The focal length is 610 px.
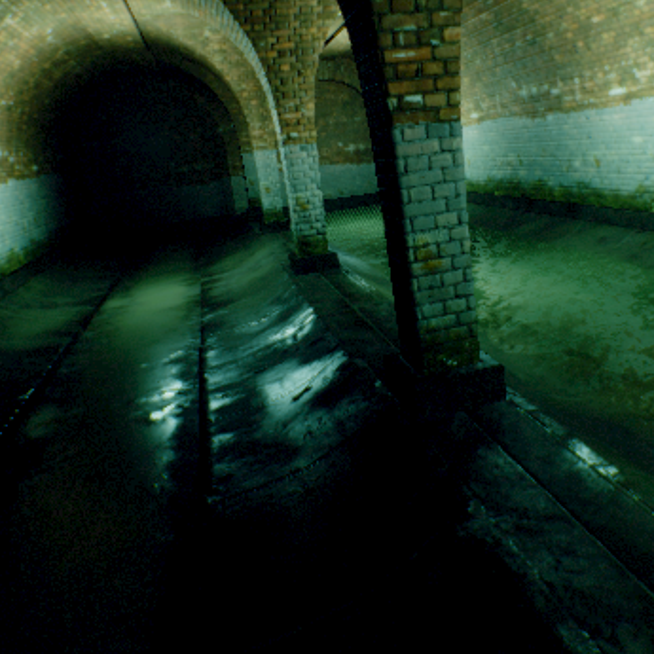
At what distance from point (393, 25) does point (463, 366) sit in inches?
85.2

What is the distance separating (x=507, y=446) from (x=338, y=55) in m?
15.4

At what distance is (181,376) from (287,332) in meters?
1.21

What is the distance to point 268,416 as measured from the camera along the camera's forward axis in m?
5.07

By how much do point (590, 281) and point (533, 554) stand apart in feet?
19.6

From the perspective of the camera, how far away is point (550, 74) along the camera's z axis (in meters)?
9.69

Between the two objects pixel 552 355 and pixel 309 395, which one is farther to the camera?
pixel 552 355

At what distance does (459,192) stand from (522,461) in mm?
1581

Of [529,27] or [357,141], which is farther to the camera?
[357,141]

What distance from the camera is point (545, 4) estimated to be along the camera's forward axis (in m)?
8.65

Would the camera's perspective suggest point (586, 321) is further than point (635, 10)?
No

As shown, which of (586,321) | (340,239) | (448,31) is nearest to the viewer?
(448,31)

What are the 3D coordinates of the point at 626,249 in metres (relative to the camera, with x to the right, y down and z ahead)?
(4.26, -1.10, 8.20)

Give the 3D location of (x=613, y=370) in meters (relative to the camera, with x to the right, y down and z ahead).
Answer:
(2.37, 0.34, 4.94)

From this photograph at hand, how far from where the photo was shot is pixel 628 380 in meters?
4.73

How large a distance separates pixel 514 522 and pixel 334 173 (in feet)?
54.6

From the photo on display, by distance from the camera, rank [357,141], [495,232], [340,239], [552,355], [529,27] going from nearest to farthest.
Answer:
[552,355], [529,27], [495,232], [340,239], [357,141]

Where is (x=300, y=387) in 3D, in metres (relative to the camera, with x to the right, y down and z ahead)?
(-0.19, 0.47, 5.29)

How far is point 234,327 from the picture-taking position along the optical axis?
778 cm

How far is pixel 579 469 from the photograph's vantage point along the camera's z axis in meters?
3.11

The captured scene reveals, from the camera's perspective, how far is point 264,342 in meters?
6.84

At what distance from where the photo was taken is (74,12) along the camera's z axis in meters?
9.07

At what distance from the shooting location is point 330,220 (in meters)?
18.0
